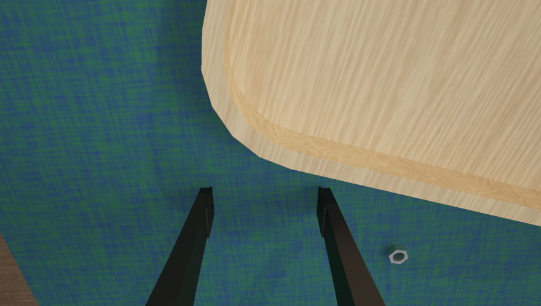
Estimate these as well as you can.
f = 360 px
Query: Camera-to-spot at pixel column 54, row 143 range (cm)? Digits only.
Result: 17.1
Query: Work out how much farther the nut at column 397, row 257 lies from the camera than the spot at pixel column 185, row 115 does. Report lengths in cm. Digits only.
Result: 3.9
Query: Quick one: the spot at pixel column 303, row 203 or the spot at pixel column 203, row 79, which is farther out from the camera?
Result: spot at pixel column 303, row 203
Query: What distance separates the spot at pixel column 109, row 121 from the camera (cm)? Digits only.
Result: 16.6
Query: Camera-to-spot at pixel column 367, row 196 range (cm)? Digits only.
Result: 18.8
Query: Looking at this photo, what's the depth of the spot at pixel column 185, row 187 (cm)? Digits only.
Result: 18.3
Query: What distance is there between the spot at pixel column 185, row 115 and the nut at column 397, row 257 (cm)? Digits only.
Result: 13.9
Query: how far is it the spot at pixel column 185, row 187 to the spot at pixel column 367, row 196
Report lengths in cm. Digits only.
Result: 9.3
